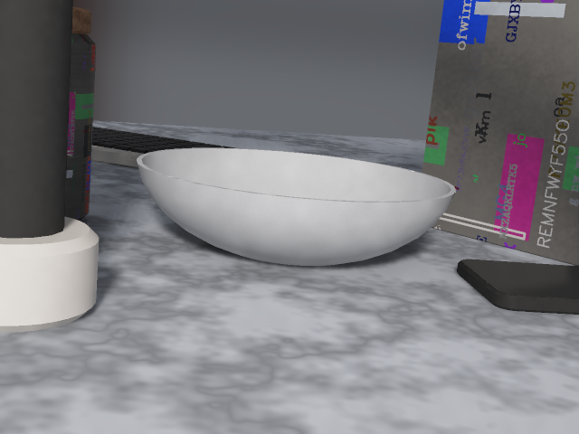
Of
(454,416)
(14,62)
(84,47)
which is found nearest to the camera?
(454,416)

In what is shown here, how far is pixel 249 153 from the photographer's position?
1.843 ft

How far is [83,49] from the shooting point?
46.3cm

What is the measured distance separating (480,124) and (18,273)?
356mm

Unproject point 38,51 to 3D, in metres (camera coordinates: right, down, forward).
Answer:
(-0.095, -0.063, 0.301)

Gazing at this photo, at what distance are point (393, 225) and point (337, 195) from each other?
0.481 feet

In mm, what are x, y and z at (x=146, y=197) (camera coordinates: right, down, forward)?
(-108, -15, 603)

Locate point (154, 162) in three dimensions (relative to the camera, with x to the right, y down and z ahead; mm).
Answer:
(-84, -34, 496)

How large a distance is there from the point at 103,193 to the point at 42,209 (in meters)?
0.289

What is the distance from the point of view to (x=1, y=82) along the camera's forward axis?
29.9 cm

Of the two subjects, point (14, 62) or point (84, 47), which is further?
point (84, 47)

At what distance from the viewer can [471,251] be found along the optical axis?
525 mm

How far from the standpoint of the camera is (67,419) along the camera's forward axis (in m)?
0.243

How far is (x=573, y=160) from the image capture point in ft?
1.668

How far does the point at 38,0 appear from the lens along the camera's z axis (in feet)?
0.973

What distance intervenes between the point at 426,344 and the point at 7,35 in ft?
0.682

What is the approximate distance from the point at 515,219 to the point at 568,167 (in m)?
0.051

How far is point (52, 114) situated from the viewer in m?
0.310

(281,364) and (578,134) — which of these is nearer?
(281,364)

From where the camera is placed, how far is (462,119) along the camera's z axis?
1.851 feet

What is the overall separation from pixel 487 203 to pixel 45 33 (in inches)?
13.68

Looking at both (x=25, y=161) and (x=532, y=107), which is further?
(x=532, y=107)

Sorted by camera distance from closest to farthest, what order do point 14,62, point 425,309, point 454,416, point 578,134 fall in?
1. point 454,416
2. point 14,62
3. point 425,309
4. point 578,134
